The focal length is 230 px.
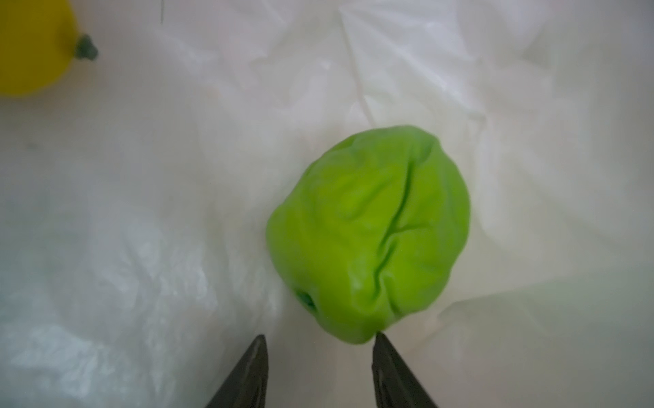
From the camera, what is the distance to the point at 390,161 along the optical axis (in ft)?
0.294

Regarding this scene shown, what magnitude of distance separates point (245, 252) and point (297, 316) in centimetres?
4.0

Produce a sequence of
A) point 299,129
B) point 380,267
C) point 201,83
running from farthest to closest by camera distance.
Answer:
point 299,129 > point 201,83 > point 380,267

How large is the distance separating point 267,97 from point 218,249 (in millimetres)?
77

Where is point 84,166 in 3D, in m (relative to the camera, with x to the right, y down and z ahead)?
(-0.082, -0.016, 0.080)

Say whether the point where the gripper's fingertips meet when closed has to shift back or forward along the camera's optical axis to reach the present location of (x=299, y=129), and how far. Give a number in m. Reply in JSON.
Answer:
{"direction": "forward", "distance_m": 0.034}

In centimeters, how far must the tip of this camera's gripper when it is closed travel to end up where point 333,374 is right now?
4.1

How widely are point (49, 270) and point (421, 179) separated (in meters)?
0.130

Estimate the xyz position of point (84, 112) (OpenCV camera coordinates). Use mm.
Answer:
(-83, -35, 81)

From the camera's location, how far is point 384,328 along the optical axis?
0.081 meters

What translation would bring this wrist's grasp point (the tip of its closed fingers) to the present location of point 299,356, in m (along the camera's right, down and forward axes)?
(-0.009, 0.014, 0.019)

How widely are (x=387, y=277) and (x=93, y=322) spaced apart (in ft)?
0.325

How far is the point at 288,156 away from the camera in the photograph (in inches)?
4.83

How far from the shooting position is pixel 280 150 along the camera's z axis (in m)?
0.121

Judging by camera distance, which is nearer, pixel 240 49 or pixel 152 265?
pixel 152 265

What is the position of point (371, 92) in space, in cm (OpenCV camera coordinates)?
(3.6, -8.2, 16.2)

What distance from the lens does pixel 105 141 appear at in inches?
3.28

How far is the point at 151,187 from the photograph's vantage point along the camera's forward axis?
8.9cm

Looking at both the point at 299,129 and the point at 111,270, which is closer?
the point at 111,270

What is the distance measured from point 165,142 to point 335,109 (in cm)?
9.6

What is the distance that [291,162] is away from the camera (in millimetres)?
123

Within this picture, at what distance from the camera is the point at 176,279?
0.090 meters

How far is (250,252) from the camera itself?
0.350 ft

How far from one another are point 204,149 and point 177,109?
1.8 cm

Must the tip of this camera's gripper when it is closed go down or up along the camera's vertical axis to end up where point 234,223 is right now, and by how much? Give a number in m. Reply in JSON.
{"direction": "up", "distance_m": 0.047}

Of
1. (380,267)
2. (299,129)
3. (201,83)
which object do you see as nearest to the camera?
(380,267)

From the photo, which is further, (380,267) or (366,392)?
(366,392)
